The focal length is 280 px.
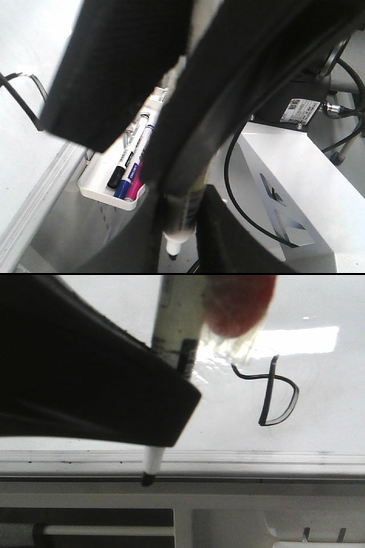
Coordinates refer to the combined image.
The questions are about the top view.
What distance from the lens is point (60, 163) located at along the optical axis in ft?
0.797

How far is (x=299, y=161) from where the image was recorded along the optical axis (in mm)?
394

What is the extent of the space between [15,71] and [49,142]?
0.211ft

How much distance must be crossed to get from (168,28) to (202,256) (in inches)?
2.89

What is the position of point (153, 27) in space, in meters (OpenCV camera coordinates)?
(-0.006, -0.021, 0.062)

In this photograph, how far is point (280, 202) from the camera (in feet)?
1.360

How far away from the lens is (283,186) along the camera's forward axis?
0.383 m

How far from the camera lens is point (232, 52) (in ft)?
0.156

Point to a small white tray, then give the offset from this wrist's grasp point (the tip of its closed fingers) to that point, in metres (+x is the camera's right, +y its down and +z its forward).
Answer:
(92, 184), offset (-0.130, 0.053, 0.290)

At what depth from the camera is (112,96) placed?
61mm

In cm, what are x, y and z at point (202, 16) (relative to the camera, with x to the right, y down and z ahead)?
(0.5, -3.0, 7.7)

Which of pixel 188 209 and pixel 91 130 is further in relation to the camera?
pixel 188 209

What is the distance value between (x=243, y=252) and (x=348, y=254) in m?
0.359

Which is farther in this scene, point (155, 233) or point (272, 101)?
point (272, 101)

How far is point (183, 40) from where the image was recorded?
76 millimetres

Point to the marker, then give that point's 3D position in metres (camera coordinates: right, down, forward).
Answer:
(182,219), at (0.000, 0.032, 0.095)

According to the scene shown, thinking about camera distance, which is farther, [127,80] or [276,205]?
[276,205]

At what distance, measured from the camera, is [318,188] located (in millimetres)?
380

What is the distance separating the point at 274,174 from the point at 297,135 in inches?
2.71
